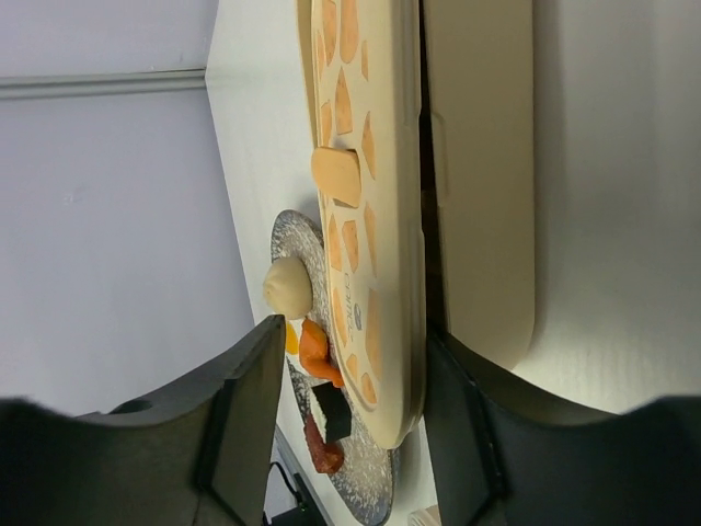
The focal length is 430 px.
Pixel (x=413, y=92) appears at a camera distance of four inches.
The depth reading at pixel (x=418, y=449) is ten inches.
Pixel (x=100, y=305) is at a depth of thirty-two inches.
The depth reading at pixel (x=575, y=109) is five inches.
